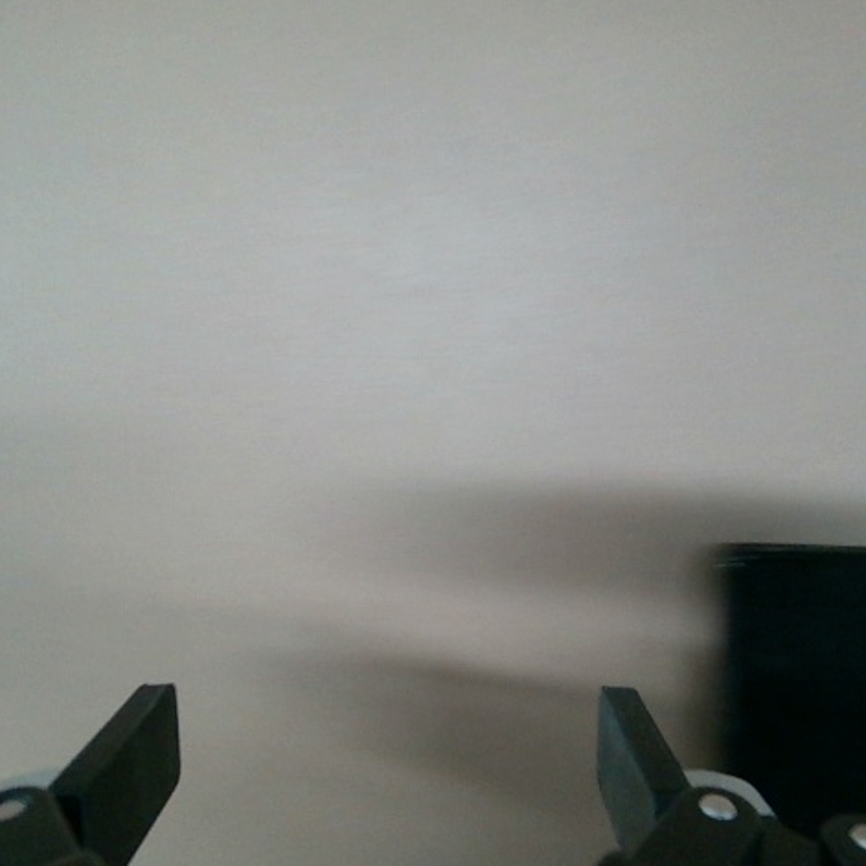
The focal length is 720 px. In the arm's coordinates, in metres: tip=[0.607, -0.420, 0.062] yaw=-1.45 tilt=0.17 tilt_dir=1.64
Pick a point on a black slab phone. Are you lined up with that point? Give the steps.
Black slab phone: at (848, 690)
Going straight down, the gripper lands at: (439, 603)
Error right in the image: about 0.113 m
Error up in the image: about -0.009 m
Image right, in the arm's axes = (cos(yaw), sin(yaw)) = (cos(-1.45), sin(-1.45)) = (0.121, -0.993)
Image up, in the arm's axes = (-sin(yaw), cos(yaw)) = (0.993, 0.121)
Move = error right * image right + error up * image up = 0.113 * (0.121, -0.993) + (-0.009) * (0.993, 0.121) = (0.005, -0.113) m
Target = tip + move = (0.607, -0.420) + (0.005, -0.113) = (0.612, -0.533) m
Distance to move = sqrt(0.005^2 + (-0.113)^2) = 0.113 m
Lined up (within 0.02 m)? 0.113 >= 0.02, so no
